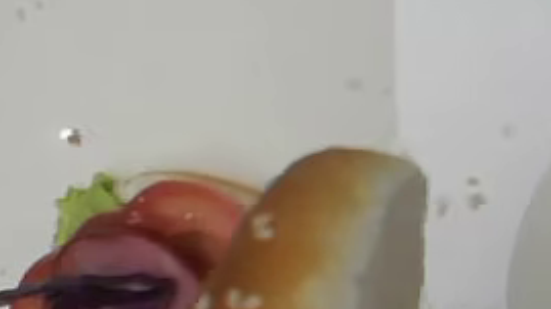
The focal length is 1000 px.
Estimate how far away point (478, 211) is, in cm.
25.4
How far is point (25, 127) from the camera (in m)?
0.319
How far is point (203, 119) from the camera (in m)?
0.288
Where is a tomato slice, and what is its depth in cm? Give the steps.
Pixel: (193, 217)
Edge pixels: (166, 243), (207, 184)
Size in pixels = sqrt((207 - 166)^2 + (243 - 184)^2) = 72 px
Physical size: about 1.9 cm
Distance from the camera = focal length * physical size / size in pixels = 1000 * 1.9 / 72 = 26.4 cm
